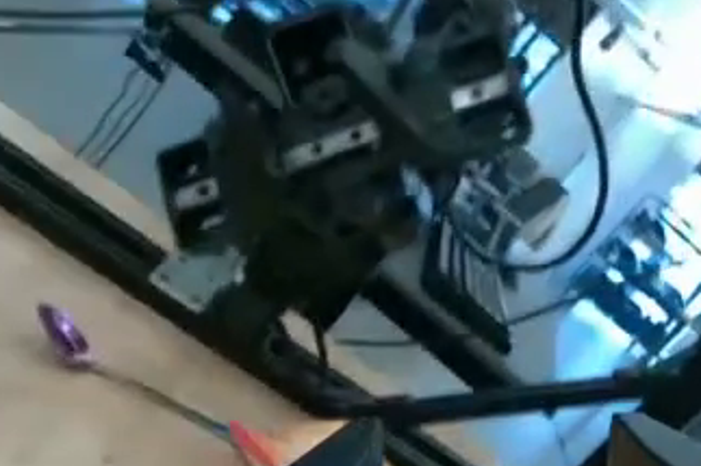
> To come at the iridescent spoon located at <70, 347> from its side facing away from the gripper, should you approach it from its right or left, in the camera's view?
left
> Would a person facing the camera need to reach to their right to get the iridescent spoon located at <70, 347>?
yes
